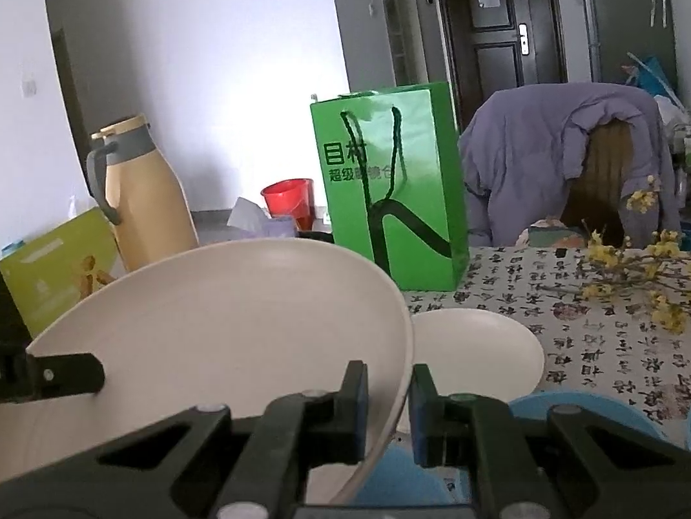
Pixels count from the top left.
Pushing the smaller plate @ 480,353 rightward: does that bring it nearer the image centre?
no
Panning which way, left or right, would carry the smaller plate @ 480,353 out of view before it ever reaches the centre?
left
